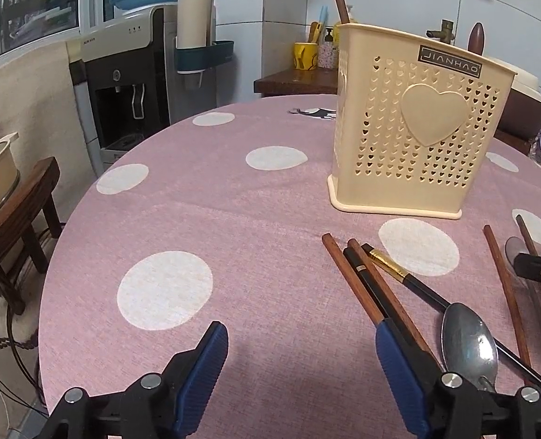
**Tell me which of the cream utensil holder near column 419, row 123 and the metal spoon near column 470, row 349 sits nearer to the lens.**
metal spoon

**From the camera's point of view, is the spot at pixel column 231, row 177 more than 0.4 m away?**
nope

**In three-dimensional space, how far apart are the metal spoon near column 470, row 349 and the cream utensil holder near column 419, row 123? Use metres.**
0.159

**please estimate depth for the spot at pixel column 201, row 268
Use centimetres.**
19.5

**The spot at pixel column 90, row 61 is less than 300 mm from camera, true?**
nope

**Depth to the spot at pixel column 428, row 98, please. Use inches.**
6.8

